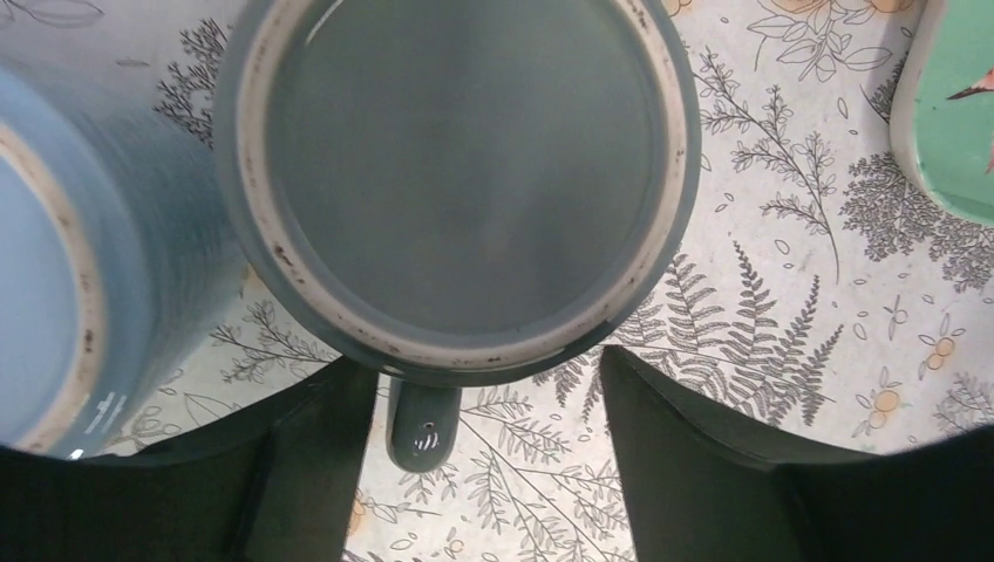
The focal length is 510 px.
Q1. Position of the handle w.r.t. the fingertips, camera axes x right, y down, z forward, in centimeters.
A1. -1.5, 1.1, -3.5

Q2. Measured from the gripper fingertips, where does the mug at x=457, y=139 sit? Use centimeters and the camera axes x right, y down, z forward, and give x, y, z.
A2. -0.6, -4.7, -5.2

